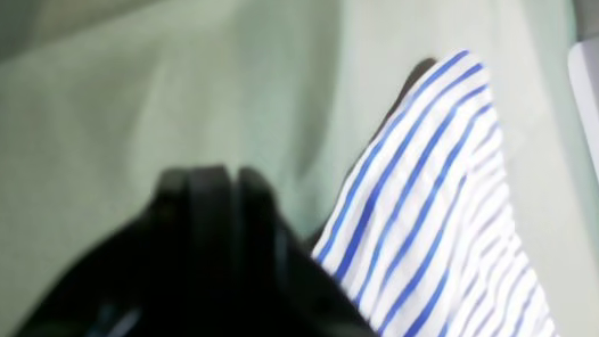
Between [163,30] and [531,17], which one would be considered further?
[531,17]

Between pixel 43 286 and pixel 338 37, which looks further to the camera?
pixel 338 37

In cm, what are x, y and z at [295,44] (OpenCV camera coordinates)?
(-0.5, -7.4, 39.3)

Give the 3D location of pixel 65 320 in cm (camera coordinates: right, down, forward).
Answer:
(-3.0, 2.0, 7.5)

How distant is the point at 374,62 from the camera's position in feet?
1.50

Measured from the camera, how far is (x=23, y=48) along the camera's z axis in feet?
0.83

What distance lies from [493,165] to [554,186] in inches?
5.16

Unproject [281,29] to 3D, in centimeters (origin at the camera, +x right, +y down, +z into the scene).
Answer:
(-1.3, -8.2, 38.7)

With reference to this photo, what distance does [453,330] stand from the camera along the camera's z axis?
1.507 feet

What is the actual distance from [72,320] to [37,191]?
0.18 m

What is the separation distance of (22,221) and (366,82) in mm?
271

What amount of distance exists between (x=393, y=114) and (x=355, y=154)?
0.06 meters

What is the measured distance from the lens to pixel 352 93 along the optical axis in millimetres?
428

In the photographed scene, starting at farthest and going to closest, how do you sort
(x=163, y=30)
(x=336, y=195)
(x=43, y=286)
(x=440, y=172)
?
(x=440, y=172) → (x=336, y=195) → (x=163, y=30) → (x=43, y=286)

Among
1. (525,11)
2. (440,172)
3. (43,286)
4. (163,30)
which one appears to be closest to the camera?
(43,286)

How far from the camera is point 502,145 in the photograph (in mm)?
591

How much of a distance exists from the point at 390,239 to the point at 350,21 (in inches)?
5.91

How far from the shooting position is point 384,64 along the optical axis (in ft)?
1.53

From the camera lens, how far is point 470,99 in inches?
22.00

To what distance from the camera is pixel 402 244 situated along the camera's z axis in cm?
43.4

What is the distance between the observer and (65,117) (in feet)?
0.85

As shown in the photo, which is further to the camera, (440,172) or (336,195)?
(440,172)

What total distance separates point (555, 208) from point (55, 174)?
0.54 meters
